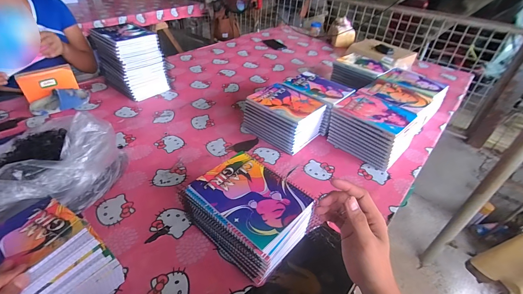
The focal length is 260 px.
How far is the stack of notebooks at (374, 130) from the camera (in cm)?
79.0
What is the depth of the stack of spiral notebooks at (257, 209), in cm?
52.7
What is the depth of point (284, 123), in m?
0.759
